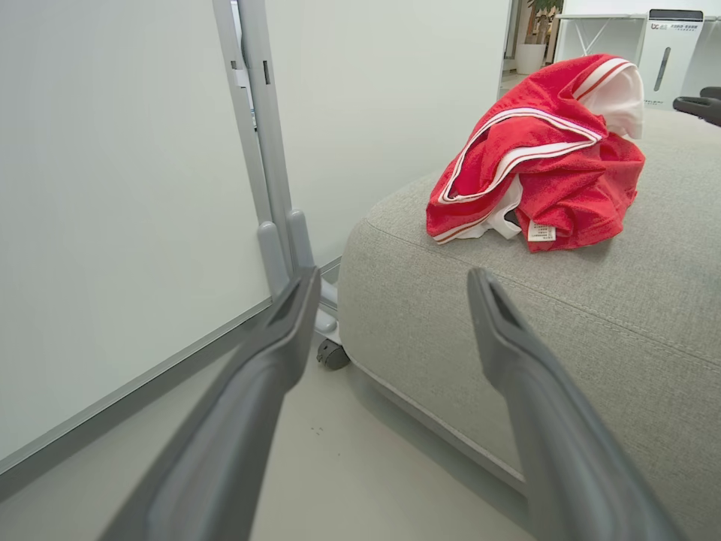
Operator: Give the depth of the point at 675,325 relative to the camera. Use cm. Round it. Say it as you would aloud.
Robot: twenty-seven centimetres
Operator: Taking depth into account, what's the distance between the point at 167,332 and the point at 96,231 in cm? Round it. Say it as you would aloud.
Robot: twenty centimetres
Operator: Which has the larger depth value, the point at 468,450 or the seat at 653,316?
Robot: the point at 468,450
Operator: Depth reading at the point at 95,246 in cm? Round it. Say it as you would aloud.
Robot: fifty centimetres
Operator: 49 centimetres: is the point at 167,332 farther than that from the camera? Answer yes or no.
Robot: yes
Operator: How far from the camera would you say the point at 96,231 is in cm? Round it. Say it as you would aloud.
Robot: forty-nine centimetres
